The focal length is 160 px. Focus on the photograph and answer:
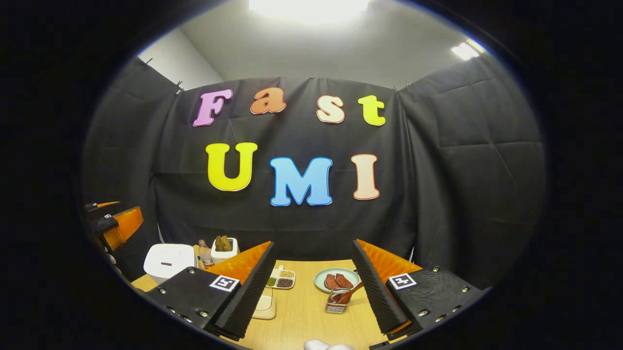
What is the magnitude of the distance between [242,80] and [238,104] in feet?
0.954

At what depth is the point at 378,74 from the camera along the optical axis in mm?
1227

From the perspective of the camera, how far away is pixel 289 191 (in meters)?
0.876

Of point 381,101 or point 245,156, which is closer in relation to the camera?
point 245,156

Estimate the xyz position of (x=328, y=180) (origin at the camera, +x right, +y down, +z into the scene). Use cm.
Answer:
(9.0, 1.6, 89.6)

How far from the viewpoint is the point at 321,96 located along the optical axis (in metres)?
0.983

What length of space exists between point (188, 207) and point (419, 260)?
4.844ft

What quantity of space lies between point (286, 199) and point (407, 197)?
74.9cm

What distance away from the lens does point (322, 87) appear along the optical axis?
3.302 ft

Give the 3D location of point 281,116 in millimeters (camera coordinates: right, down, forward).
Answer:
(-198, -441, 902)

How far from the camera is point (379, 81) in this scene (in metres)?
1.185

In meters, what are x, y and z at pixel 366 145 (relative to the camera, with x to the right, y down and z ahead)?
(0.348, -0.237, 0.945)

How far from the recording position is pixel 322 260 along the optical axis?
0.841m

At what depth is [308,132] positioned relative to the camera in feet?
2.990

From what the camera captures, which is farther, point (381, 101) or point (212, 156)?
point (381, 101)

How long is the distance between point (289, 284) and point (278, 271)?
0.402ft

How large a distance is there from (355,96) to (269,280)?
56.16 inches

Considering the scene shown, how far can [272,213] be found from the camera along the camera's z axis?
84.8 centimetres

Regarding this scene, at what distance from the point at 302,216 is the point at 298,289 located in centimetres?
46.3

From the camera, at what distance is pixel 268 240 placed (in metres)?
0.833
